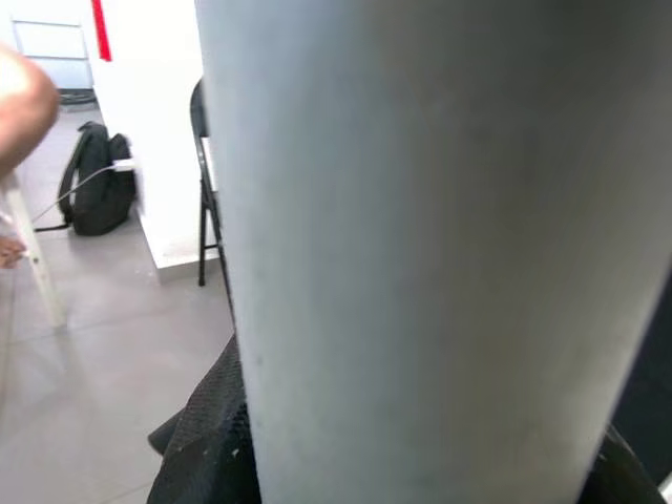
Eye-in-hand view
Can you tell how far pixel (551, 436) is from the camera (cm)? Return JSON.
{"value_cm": 6.5}
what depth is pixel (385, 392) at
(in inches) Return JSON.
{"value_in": 2.4}
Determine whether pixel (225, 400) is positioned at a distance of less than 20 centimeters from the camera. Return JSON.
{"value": true}
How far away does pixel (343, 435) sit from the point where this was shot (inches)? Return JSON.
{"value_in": 2.5}
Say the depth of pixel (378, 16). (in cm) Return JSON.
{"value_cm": 4.9}
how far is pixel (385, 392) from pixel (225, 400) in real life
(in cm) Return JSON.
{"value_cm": 2.7}
